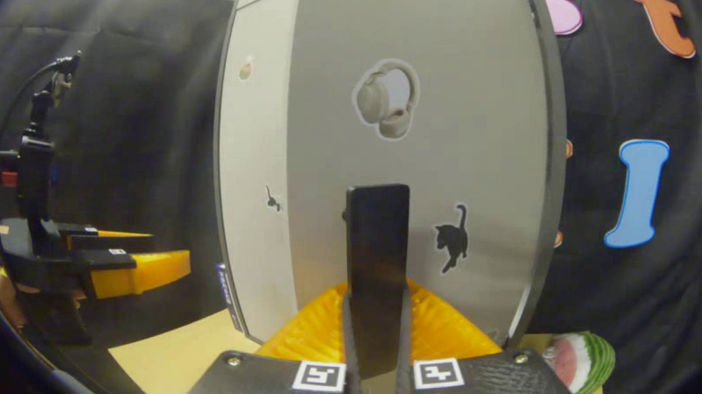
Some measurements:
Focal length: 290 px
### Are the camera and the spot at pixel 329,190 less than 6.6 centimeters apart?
no

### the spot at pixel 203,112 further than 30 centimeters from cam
yes

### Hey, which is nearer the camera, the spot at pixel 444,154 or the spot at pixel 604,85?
Going with the spot at pixel 444,154.

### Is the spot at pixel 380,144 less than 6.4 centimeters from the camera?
no

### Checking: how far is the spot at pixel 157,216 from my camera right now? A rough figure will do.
It's about 56 centimeters away.

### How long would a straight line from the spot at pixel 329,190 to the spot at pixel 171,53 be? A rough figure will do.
approx 70 centimeters

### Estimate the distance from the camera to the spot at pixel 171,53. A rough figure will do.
Close to 51 centimeters.

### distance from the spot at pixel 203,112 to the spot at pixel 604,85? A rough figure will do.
Straight line: 91 centimeters.

